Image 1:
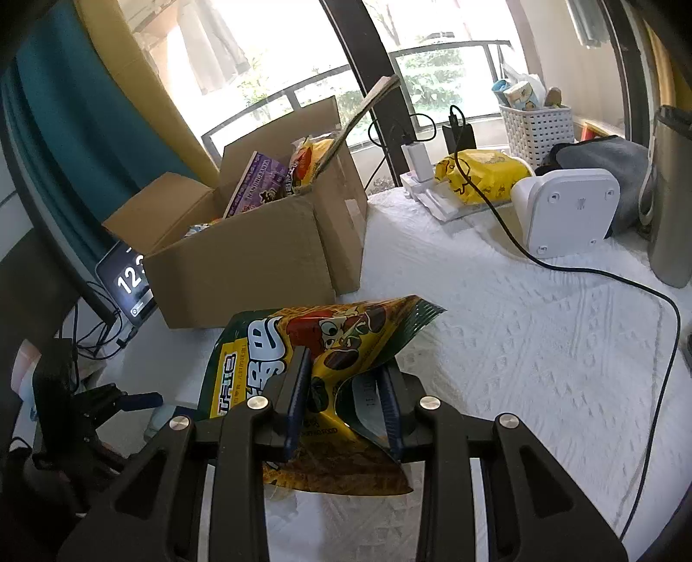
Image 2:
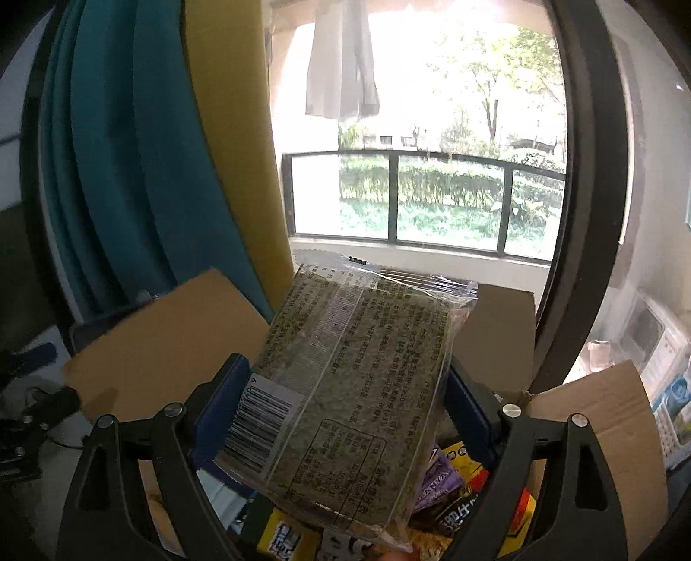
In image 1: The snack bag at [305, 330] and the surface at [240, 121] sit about two hundred two centimetres from each other.
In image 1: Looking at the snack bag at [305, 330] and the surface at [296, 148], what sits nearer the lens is the snack bag at [305, 330].
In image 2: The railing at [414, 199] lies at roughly one hundred fifty-nine centimetres from the camera.
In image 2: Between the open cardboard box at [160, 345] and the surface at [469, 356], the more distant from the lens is the surface at [469, 356].
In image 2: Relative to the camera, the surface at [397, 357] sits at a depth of ten centimetres.
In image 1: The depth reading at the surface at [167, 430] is six centimetres.
